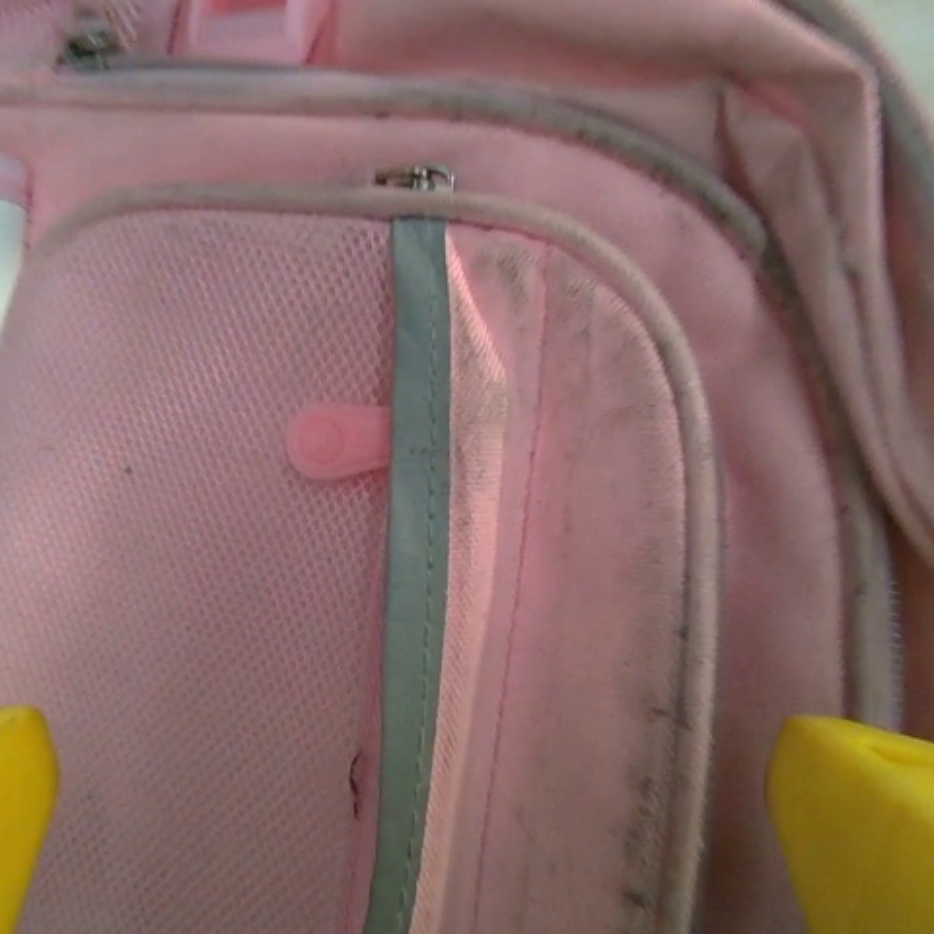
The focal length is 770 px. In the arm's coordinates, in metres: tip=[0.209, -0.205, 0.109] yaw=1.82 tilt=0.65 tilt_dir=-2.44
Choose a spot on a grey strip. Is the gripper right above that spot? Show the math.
Grey strip: at (419, 242)
Going straight down, the gripper lands at: (478, 702)
Error right in the image: about -0.007 m
Error up in the image: about 0.077 m
Image right, in the arm's axes = (cos(yaw), sin(yaw)) = (cos(1.82), sin(1.82)) = (-0.247, 0.969)
Image up, in the arm's axes = (-sin(yaw), cos(yaw)) = (-0.969, -0.247)
Move = error right * image right + error up * image up = -0.007 * (-0.247, 0.969) + 0.077 * (-0.969, -0.247) = (-0.073, -0.026) m
Goal = tip + move = (0.209, -0.205) + (-0.073, -0.026) = (0.136, -0.231) m
Length of the move = sqrt((-0.073)^2 + (-0.026)^2) = 0.077 m
Lined up (within 0.02 m)? 0.077 >= 0.02, so no
